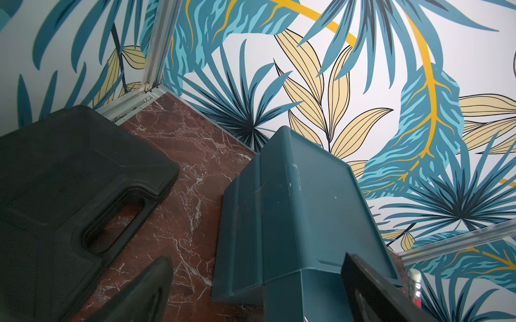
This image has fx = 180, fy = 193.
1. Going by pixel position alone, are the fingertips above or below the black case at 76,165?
Below
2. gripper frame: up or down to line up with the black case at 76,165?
down
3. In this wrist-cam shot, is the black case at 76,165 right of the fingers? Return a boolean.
False
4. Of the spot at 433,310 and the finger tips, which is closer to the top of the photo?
The finger tips
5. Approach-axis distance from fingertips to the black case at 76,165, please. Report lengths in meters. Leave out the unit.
0.149
